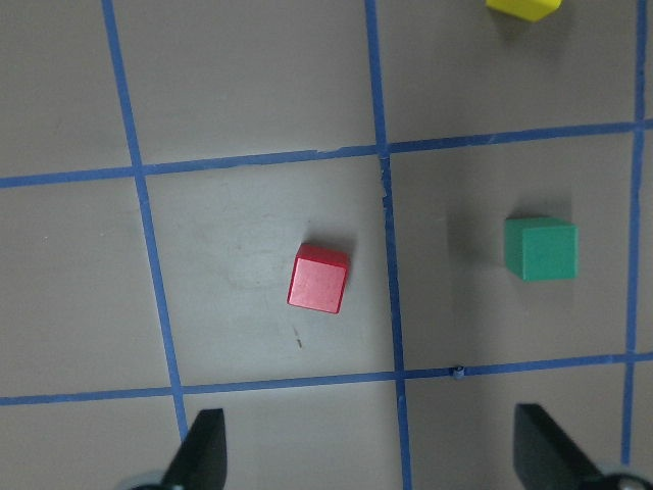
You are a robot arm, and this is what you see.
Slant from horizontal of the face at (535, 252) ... 1 deg
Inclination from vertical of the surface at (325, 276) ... 87 deg
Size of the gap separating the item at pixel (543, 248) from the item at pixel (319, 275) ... 6.0 inches
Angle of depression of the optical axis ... 78 deg
